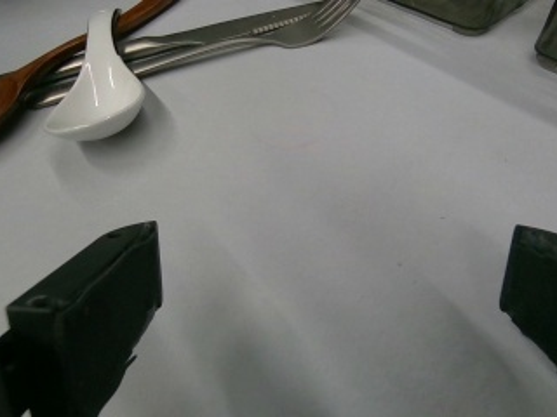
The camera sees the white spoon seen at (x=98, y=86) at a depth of 0.181 meters.
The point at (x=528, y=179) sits 0.130 meters from the camera.
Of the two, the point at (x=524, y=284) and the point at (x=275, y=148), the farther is the point at (x=275, y=148).
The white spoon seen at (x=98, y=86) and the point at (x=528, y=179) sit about 0.187 meters from each other.
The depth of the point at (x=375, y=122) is 0.158 meters.
